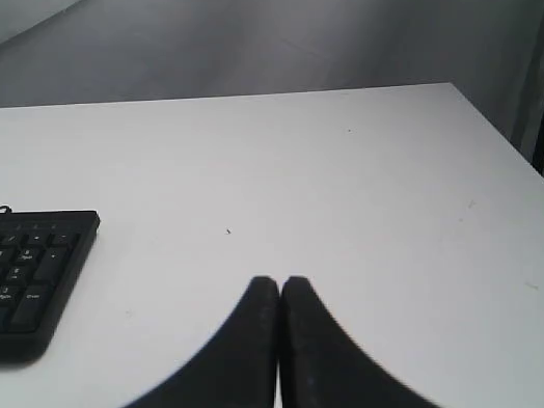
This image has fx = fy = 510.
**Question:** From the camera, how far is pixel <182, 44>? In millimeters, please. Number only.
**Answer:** 853

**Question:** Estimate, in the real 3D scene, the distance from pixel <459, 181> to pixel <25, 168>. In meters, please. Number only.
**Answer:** 0.432

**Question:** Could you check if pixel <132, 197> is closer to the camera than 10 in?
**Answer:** no

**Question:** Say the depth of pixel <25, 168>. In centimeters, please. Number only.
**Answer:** 52.8

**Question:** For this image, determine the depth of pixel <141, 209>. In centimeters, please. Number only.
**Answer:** 46.1

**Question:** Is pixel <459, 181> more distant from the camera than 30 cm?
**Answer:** yes

